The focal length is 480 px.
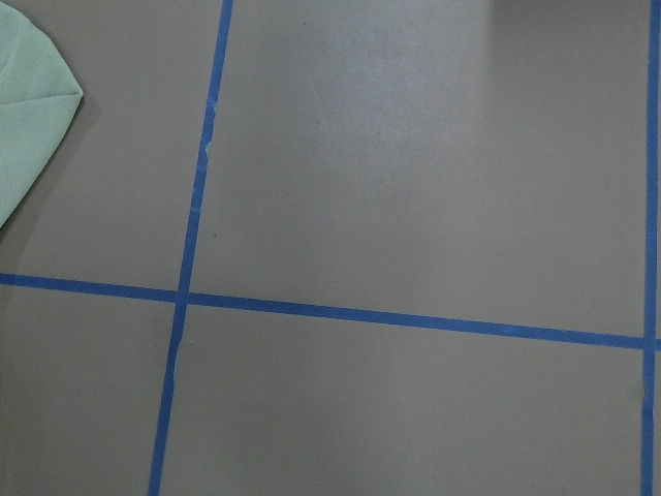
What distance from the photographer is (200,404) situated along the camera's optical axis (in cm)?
40.2

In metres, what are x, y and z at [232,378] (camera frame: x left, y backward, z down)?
(0.084, -0.404, 0.112)

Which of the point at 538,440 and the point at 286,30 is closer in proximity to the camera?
the point at 538,440

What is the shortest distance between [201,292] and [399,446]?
8.31 inches

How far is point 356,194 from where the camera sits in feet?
1.394

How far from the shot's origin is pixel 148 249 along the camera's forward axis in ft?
1.378

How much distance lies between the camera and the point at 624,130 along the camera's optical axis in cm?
42.9

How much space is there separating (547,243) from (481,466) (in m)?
0.197

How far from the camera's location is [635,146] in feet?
1.402

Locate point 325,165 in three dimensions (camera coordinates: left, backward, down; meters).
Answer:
(0.005, -0.429, -0.072)

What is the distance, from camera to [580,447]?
1.293ft

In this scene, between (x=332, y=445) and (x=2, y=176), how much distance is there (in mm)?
375

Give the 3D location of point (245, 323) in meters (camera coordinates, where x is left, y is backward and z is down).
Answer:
(0.074, -0.410, 0.067)

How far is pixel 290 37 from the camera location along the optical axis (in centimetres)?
44.6

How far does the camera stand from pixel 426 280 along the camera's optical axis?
41.4 cm

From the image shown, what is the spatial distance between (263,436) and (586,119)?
0.397 meters

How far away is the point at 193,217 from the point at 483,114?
27.7 cm

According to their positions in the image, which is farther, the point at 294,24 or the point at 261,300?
the point at 294,24

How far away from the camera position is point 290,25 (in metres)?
0.447

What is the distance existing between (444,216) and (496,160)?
0.070 metres
